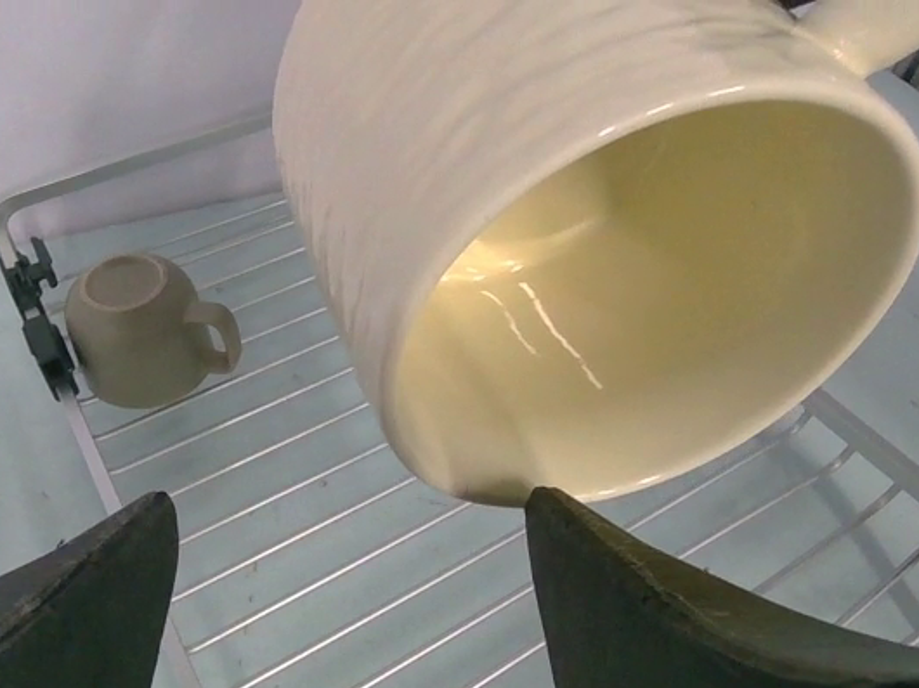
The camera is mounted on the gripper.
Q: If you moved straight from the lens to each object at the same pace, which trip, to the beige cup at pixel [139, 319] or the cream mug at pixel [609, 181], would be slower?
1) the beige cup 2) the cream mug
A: 1) the beige cup
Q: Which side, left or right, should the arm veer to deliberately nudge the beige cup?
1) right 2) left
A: 2) left
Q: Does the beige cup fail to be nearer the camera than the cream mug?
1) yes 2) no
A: 1) yes
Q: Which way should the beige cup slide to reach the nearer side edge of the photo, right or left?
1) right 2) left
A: 2) left
